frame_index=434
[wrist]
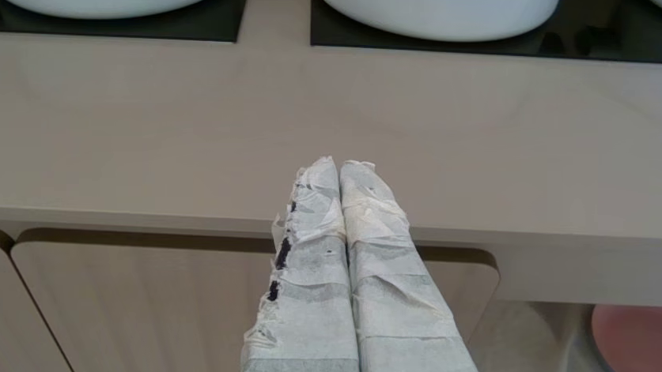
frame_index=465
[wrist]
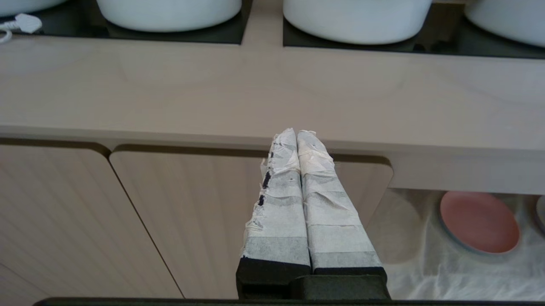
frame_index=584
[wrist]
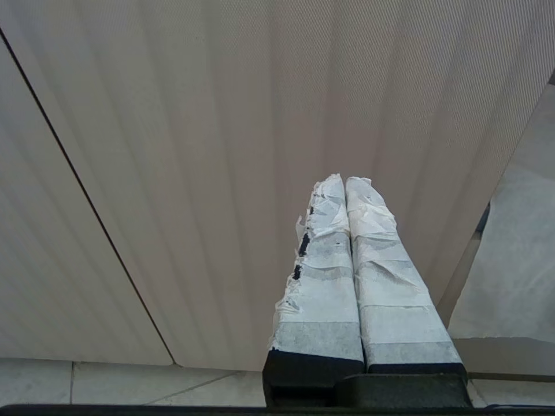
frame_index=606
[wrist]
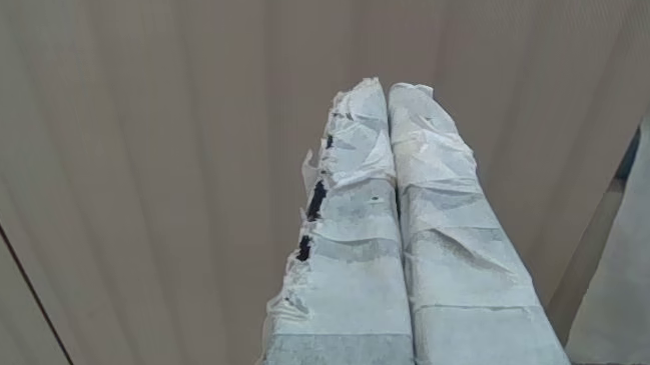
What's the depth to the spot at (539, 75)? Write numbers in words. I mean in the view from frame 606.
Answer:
Thirty-four centimetres.
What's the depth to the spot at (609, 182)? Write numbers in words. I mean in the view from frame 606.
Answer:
Forty centimetres.
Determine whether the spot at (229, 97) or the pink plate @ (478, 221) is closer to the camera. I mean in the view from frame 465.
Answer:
The spot at (229, 97).
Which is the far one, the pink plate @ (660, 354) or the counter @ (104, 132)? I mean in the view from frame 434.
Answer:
The pink plate.
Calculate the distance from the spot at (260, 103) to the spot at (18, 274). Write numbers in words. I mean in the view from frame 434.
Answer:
Twenty-four centimetres.
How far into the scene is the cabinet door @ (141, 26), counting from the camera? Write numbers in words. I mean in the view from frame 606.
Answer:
Thirty-three centimetres.
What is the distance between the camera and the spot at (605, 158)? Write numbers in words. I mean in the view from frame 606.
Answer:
Thirty-nine centimetres.
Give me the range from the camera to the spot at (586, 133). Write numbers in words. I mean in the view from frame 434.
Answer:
Forty-seven centimetres.
